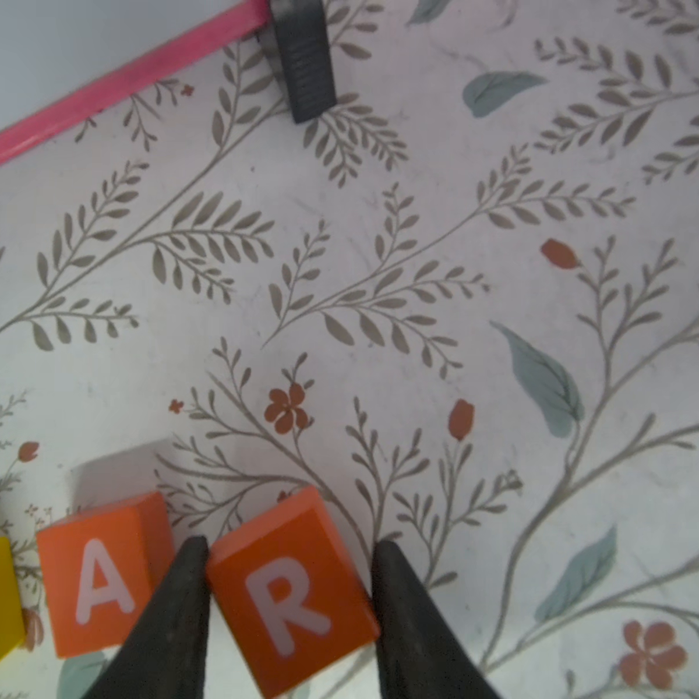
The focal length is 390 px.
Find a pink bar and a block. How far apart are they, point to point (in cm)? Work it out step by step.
Pink bar: at (105, 95), depth: about 10.3 cm
Block: at (283, 578), depth: about 8.8 cm
Gap across the image: about 12.0 cm
Depth gap = 10.3 - 8.8 = 1.5 cm
Distance = sqrt(gap across the image^2 + depth gap^2) = sqrt(12.0^2 + 1.5^2) = 12.1 cm
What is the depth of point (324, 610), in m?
0.09
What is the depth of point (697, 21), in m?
0.11
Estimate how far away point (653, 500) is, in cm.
10.0
